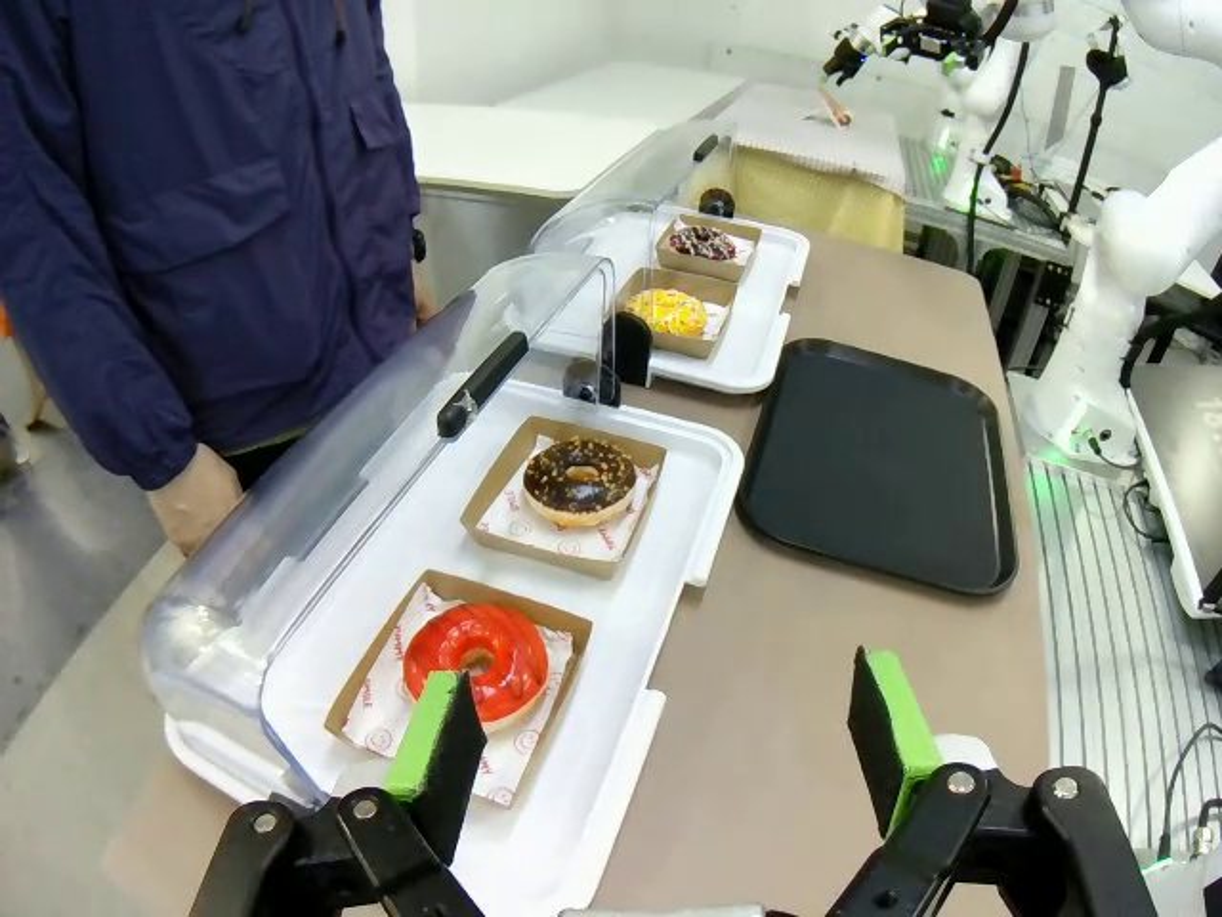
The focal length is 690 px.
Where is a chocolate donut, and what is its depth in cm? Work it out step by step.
Position in the image: (579, 482)
Edges: (524, 482), (634, 482)
Size in the image = 634 − 524 = 110 px
Real size ≈ 9.0 cm
Distance from the camera = focal length × real size ÷ size in the image = 690 × 9.0 ÷ 110 = 56.5 cm
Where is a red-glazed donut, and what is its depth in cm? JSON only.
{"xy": [489, 640], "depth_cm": 43.6}
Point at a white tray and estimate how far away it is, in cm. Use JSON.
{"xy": [739, 367], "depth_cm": 74.4}
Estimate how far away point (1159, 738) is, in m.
0.539
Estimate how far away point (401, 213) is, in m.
0.673
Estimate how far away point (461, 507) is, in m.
0.575
